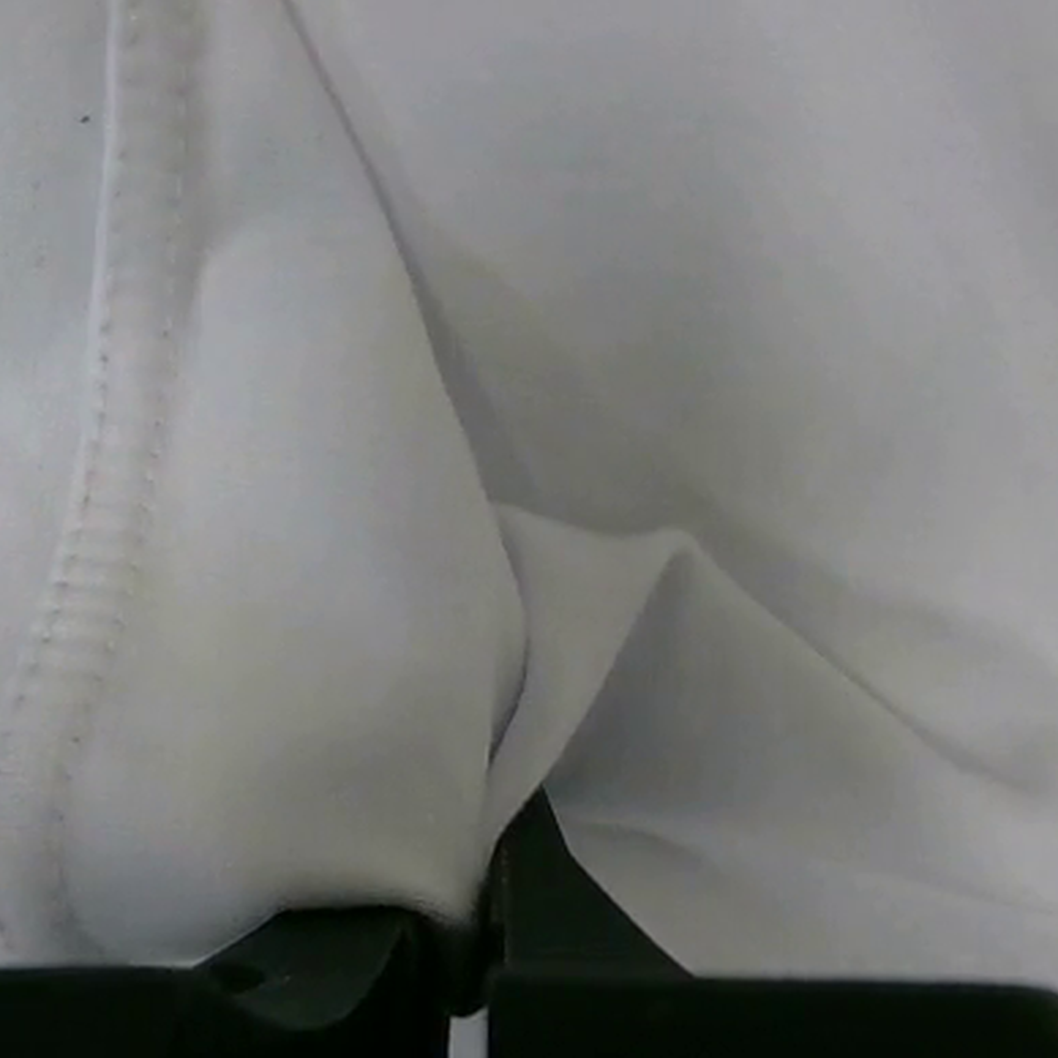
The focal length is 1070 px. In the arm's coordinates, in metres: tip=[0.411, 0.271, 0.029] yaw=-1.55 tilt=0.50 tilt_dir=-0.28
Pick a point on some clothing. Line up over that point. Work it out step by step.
Clothing: at (773, 377)
Spot straight below the gripper: (473, 745)
Gap right in the picture ≈ 0.041 m
Gap up in the picture ≈ 0.053 m
Picture right, in the arm's axes = (cos(yaw), sin(yaw)) = (cos(-1.55), sin(-1.55)) = (0.021, -1.000)
Picture up, in the arm's axes = (-sin(yaw), cos(yaw)) = (1.000, 0.021)
Move = gap right × picture right + gap up × picture up = 0.041 × (0.021, -1.000) + 0.053 × (1.000, 0.021) = (0.054, -0.040) m
Target = tip + move = (0.411, 0.271) + (0.054, -0.040) = (0.465, 0.231) m
Length of the move = √(0.054² + (-0.040)²) = 0.067 m
Already lined up (within 0.02 m)? 0.067 ≥ 0.02, so no
